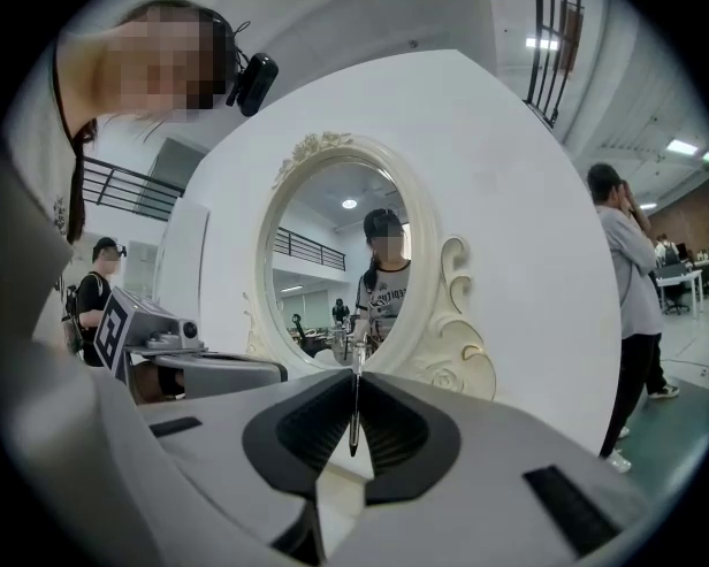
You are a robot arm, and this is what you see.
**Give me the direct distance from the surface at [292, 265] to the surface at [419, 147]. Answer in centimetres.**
44.3 cm

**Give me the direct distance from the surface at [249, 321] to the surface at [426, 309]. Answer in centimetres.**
53.5 cm

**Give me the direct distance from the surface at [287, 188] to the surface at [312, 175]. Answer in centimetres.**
9.6 cm

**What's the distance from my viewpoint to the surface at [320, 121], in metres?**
0.454 m

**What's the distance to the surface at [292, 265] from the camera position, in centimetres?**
50.0 cm

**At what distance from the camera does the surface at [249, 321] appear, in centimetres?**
52.0 cm

